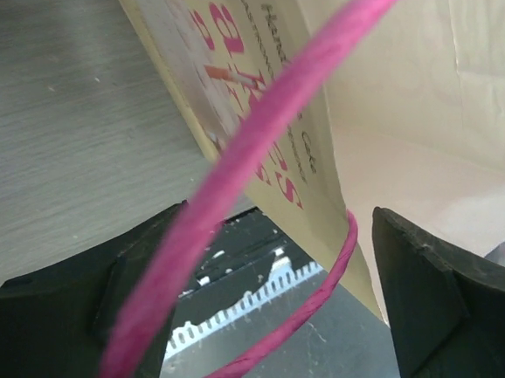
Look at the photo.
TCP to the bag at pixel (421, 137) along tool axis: 3.4 inches
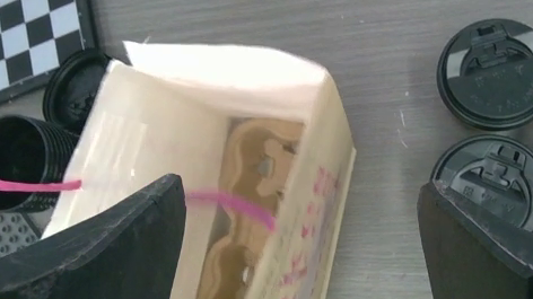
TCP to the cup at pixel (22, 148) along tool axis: 8.6 inches
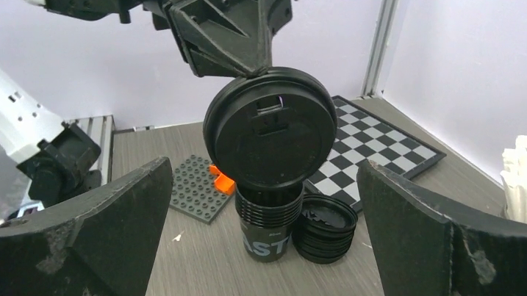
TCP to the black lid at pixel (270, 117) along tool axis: 1.7 inches
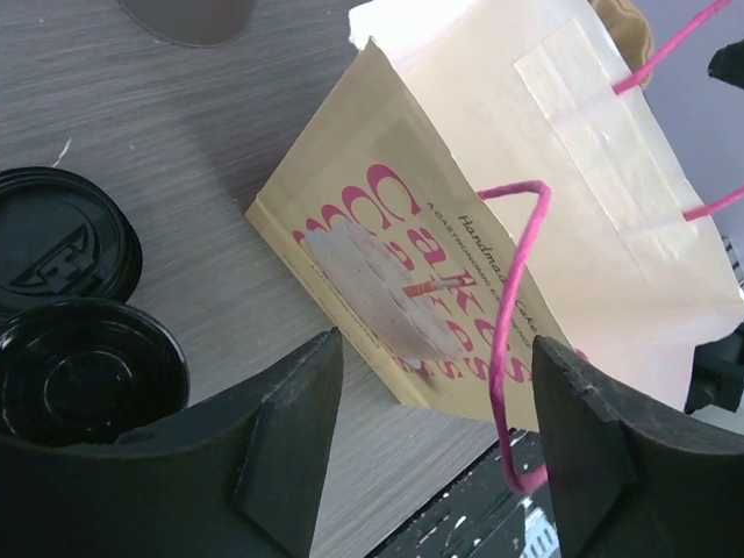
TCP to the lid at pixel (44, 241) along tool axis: 4.9 inches
